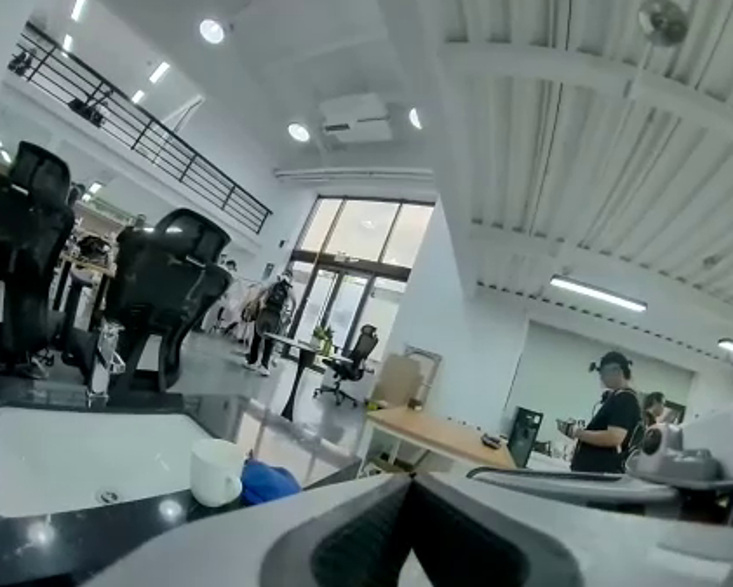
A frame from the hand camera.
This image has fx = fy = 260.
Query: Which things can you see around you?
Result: I can see a white mug, a blue item, a sink, black office chairs, tables, a plant and some people.
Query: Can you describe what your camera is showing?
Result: It's a tilted view of a bright, high-ceilinged workspace with a sink and a white mug up close, and office chairs, tables and people further back.
Query: For this image, is the mug seen at column 216, row 469 less than 0.12 m away from the camera?
Result: nope
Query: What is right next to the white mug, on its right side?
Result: A crumpled-looking blue item
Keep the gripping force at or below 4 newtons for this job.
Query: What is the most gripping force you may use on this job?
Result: I may use at most 4 newtons.
